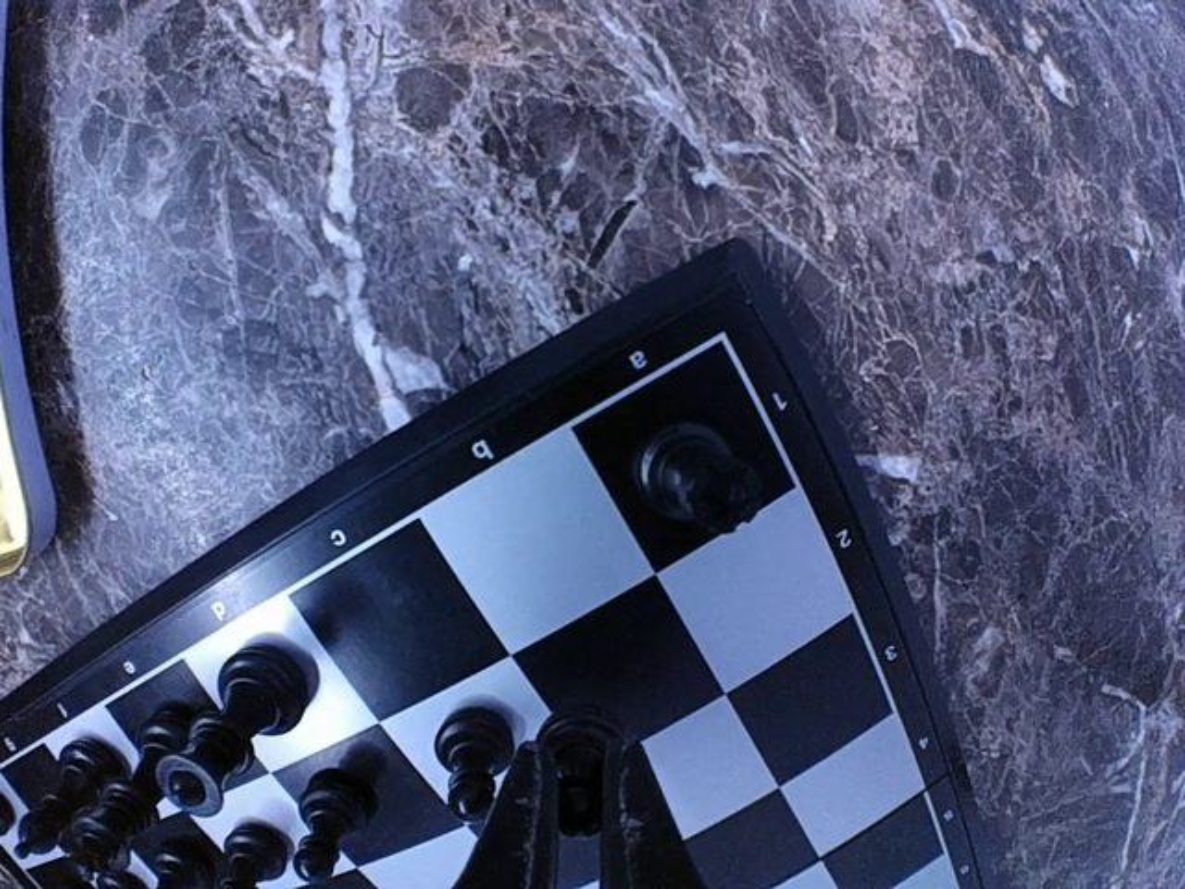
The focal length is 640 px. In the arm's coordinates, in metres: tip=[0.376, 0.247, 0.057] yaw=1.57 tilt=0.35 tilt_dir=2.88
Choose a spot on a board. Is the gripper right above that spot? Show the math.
Board: pixel (487, 560)
Going straight down, the gripper lands at: (566, 698)
Error right in the picture ≈ -0.014 m
Error up in the picture ≈ 0.029 m
Picture right, in the arm's axes = (cos(yaw), sin(yaw)) = (cos(1.57), sin(1.57)) = (0.001, 1.000)
Picture up, in the arm's axes = (-sin(yaw), cos(yaw)) = (-1.000, 0.001)
Move = error right · picture right + error up · picture up = -0.014 · (0.001, 1.000) + 0.029 · (-1.000, 0.001) = (-0.029, -0.014) m
New position = tip + move = (0.376, 0.247) + (-0.029, -0.014) = (0.347, 0.233) m
Distance to move = √((-0.029)² + (-0.014)²) = 0.032 m
Lined up (within 0.02 m)? 0.032 ≥ 0.02, so no
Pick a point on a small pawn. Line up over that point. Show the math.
Small pawn: pixel (474, 739)
Going straight down, the gripper lands at: (566, 698)
Error right in the picture ≈ -0.018 m
Error up in the picture ≈ -0.006 m
Picture right, in the arm's axes = (cos(yaw), sin(yaw)) = (cos(1.57), sin(1.57)) = (0.001, 1.000)
Picture up, in the arm's axes = (-sin(yaw), cos(yaw)) = (-1.000, 0.001)
Move = error right · picture right + error up · picture up = -0.018 · (0.001, 1.000) + (-0.006) · (-1.000, 0.001) = (0.006, -0.018) m
New position = tip + move = (0.376, 0.247) + (0.006, -0.018) = (0.382, 0.229) m
Distance to move = √(0.006² + (-0.018)²) = 0.019 m
Lined up to begin with (within 0.02 m)? 0.019 < 0.02, so yes
